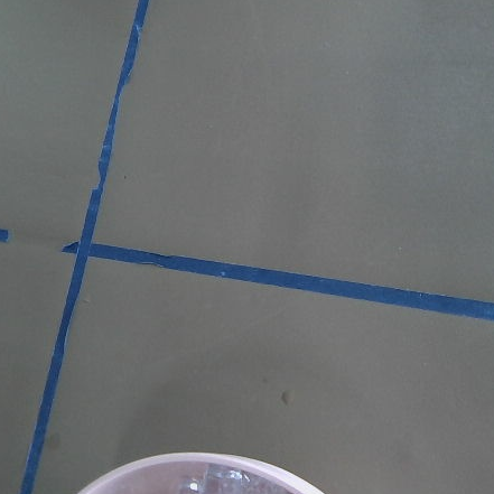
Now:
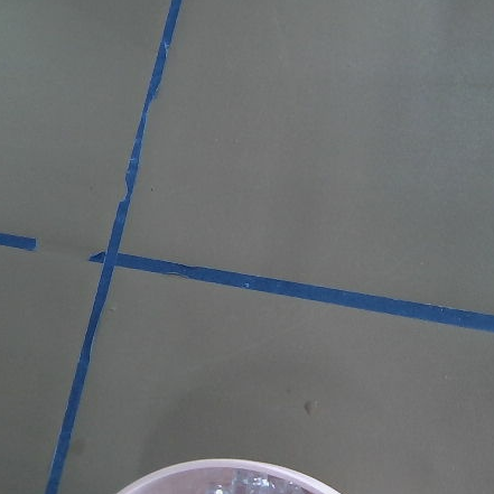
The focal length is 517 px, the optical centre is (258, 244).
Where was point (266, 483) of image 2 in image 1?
[239, 476]
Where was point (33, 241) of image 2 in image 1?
[5, 232]
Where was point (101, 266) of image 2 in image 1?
[74, 256]
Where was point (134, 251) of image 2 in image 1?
[108, 241]
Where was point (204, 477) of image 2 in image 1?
[177, 471]
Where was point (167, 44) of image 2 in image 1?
[139, 26]
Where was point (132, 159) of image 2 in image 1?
[105, 146]
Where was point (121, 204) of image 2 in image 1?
[94, 193]
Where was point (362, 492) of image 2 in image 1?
[340, 483]
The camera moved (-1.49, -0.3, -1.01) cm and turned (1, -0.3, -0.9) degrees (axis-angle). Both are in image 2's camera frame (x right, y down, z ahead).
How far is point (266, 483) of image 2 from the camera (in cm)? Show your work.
Match in image 1: (239, 476)
Lens distortion: small
With the camera's turn undone = (239, 476) rotated by (-1, 0.3, 0.9) degrees = (238, 487)
Shift in x = 238 - 266 = -28 px
Pixels from centre = 238 - 258 = -20 px
Depth = (focal length * move right - pixels from centre * move ahead) / shift = (517 * (-1.49) - (-20) * (-1.01)) / (-28) = (-770.33 - 20.2) / (-28) = -790.53 / (-28) = 28.2 cm
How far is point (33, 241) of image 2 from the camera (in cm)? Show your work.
Match in image 1: (5, 232)
Lens distortion: small
With the camera's turn undone = (5, 232) rotated by (-1, 0.3, 0.9) degrees = (9, 237)
Shift in x = 9 - 33 = -24 px
Pixels from centre = 9 - 258 = -249 px
Depth = (focal length * move right - pixels from centre * move ahead) / shift = (517 * (-1.49) - (-249) * (-1.01)) / (-24) = (-770.33 - 251.49) / (-24) = -1021.82 / (-24) = 42.6 cm
